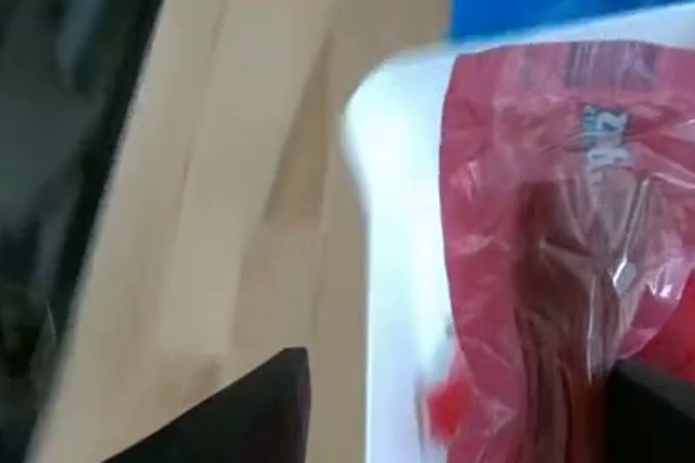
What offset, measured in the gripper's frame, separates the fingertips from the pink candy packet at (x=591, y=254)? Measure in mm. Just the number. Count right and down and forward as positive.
(22, -23, 0)
